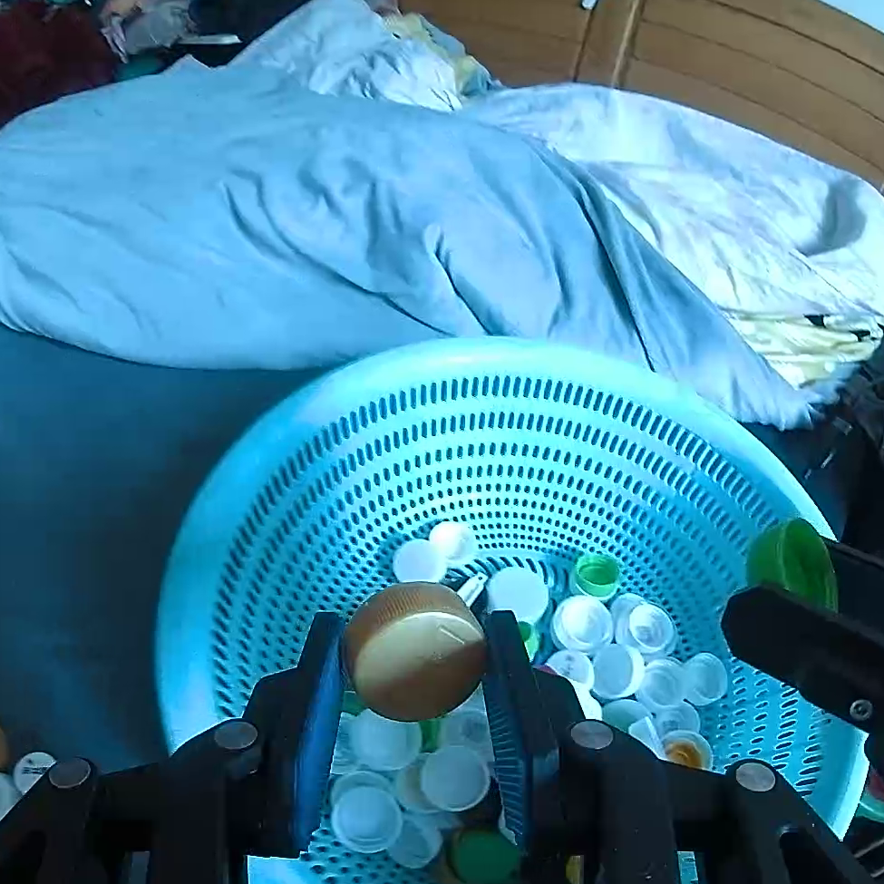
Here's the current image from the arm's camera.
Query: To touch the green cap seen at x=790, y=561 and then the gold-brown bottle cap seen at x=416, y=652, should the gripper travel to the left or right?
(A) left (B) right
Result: (A) left
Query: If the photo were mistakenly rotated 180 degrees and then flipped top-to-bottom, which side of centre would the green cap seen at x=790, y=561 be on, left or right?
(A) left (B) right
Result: (A) left
